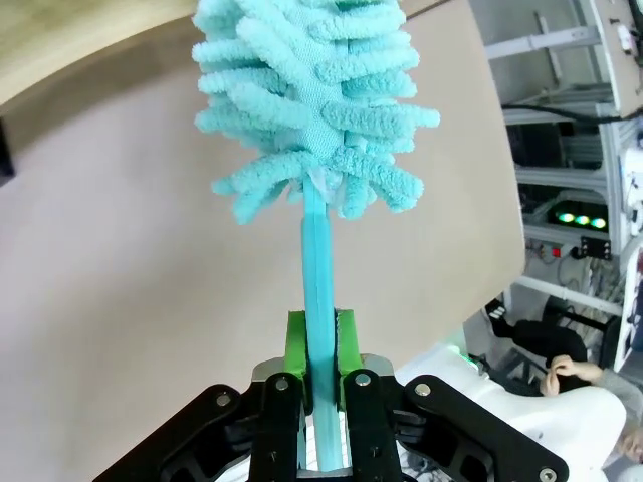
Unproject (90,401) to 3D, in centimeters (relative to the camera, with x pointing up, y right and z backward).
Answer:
(-15.9, -23.7, -29.9)

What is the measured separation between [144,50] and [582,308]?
2.760 metres

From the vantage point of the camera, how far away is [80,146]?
261 millimetres

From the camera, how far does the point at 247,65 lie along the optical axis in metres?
0.118

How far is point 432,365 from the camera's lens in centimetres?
59.4

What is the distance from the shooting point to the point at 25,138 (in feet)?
0.772

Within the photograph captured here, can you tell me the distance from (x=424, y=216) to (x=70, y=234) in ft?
1.244

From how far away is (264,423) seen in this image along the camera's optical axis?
91mm

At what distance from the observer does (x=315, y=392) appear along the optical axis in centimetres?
12.4

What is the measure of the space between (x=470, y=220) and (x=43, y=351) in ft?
1.720

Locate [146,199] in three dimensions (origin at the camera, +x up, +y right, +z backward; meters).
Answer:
(0.042, -0.155, -0.295)

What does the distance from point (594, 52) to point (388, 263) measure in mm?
3054

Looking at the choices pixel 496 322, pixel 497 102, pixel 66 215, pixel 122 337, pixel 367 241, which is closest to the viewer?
pixel 66 215

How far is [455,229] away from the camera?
1.479ft

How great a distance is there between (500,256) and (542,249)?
183.3 centimetres

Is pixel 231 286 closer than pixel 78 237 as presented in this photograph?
No

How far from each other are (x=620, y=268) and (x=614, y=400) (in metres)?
1.080

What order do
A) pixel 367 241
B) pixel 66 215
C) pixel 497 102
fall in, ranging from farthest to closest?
pixel 497 102, pixel 367 241, pixel 66 215

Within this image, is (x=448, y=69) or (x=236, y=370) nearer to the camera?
(x=236, y=370)

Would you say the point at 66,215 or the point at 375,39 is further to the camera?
the point at 66,215

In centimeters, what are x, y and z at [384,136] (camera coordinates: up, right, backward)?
(3.9, 2.2, -12.3)

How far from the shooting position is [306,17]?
0.109m

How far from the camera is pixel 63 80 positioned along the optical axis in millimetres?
240
